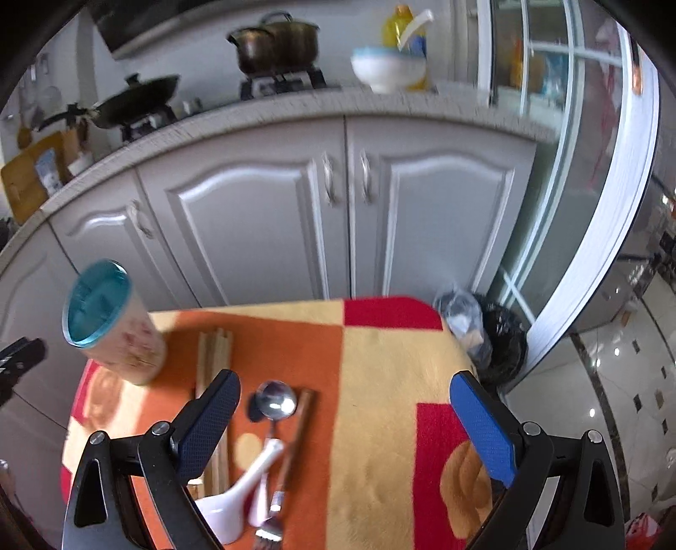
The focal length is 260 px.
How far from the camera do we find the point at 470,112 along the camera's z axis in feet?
1.097

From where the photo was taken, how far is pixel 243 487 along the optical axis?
0.623 ft

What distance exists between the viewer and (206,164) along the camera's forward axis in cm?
40.3

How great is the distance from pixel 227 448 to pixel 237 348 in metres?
0.129

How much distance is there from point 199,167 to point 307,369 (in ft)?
1.402

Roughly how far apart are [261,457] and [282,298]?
0.517m

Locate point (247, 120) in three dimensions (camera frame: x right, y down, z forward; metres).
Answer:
(-0.154, -0.298, 0.337)

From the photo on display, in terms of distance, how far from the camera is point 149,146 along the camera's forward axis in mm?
325

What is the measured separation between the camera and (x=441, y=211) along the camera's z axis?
0.528 metres

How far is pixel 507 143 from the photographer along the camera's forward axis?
1.287 ft

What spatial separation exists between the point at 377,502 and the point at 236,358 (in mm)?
231

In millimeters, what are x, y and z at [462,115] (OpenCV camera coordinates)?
(218, -330, 342)

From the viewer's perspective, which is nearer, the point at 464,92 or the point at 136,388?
the point at 136,388

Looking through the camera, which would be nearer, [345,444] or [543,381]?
[345,444]

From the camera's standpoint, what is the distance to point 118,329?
0.208m

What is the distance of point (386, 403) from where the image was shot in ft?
0.843

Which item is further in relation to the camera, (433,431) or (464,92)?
(464,92)

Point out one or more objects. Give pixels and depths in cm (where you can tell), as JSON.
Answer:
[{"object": "fork", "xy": [270, 524]}, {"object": "checked blanket", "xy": [381, 422], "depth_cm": 24.3}, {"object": "white spoon", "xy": [236, 490], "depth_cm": 18.6}, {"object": "metal spoon", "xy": [276, 402], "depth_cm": 24.7}]
